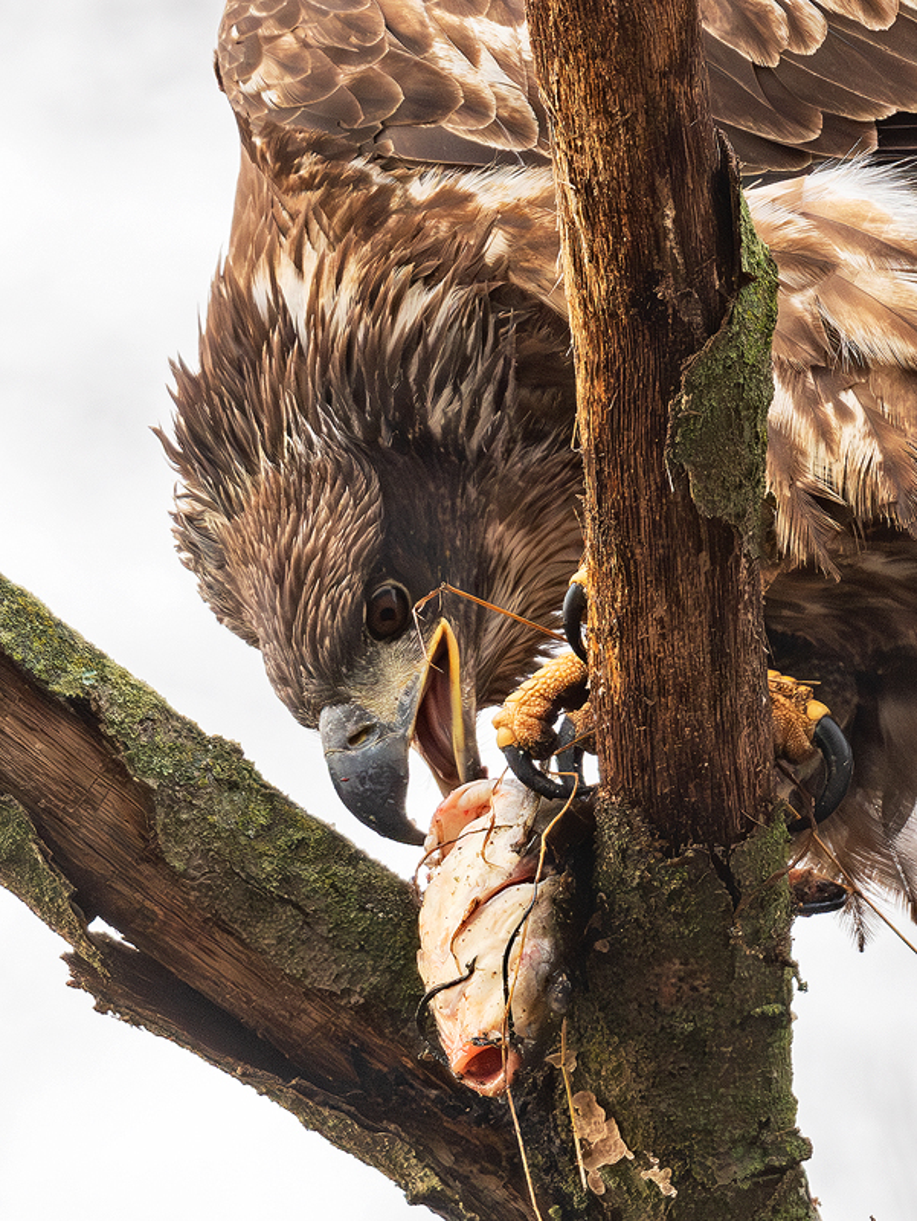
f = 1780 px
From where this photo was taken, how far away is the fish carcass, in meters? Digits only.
0.677

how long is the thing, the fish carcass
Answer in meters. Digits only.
0.120

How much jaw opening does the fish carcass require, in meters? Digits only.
0.055

